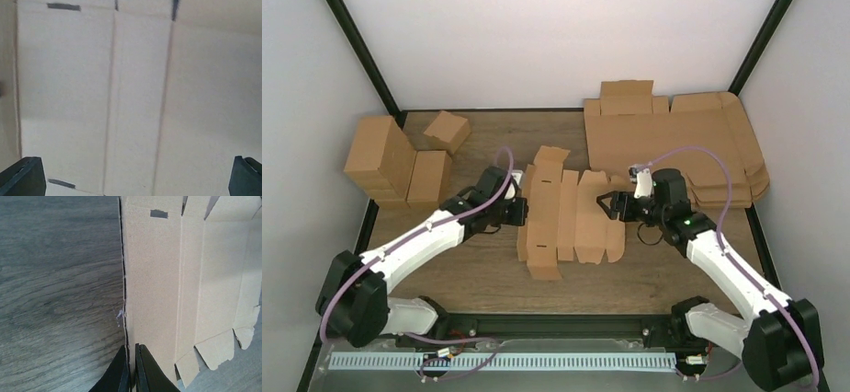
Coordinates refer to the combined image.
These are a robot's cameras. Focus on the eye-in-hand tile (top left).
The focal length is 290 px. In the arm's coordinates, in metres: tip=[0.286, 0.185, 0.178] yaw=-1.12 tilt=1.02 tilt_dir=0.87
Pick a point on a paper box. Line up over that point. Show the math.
Paper box: at (192, 101)
Going straight down, the gripper lands at: (252, 194)
Offset right in the image ≈ -0.021 m
Offset up in the image ≈ 0.064 m
Image right, in the arm's axes = (cos(yaw), sin(yaw)) = (cos(-1.12), sin(-1.12)) = (0.436, -0.900)
Image up, in the arm's axes = (-sin(yaw), cos(yaw)) = (0.900, 0.436)
Move = offset right × image right + offset up × image up = -0.021 × (0.436, -0.900) + 0.064 × (0.900, 0.436) = (0.048, 0.047) m
New position = tip + move = (0.286, 0.185) + (0.048, 0.047) = (0.334, 0.232) m
Length of the move = √(0.048² + 0.047²) = 0.067 m
Lined up before moving (within 0.02 m)? 0.067 ≥ 0.02, so no
